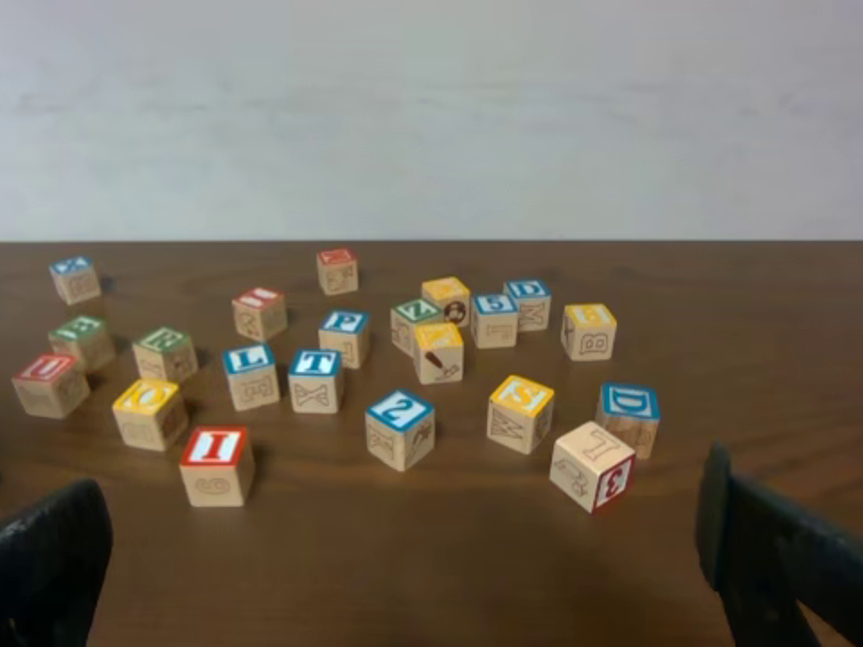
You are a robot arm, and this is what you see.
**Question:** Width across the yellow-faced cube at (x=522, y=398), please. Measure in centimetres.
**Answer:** 3.8 centimetres.

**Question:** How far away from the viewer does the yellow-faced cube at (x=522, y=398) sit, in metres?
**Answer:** 0.345 metres.

